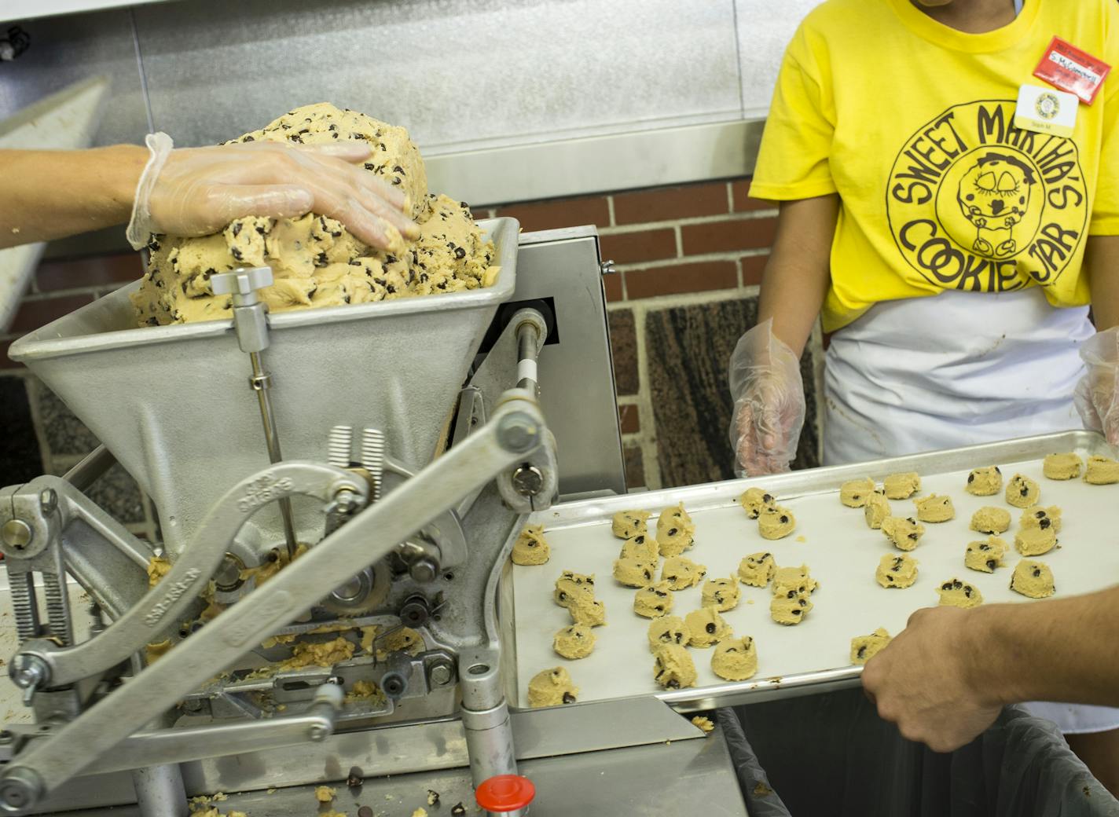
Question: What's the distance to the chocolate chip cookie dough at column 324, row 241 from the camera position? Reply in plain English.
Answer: Depth: 1.13 meters.

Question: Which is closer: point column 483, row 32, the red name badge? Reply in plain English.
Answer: The red name badge is nearer.

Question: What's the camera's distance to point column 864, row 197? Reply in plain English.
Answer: 1.81 meters or so.

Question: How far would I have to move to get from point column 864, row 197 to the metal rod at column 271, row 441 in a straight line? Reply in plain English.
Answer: Straight line: 0.99 meters.

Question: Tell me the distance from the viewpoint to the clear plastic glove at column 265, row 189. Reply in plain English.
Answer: 1.09 meters from the camera.

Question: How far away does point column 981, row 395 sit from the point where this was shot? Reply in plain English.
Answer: About 1.83 meters.

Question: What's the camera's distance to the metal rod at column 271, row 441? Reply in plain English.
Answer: It's roughly 1.04 meters from the lens.

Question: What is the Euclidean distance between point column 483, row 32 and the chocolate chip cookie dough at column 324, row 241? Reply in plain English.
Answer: Somewhere around 1.35 meters.

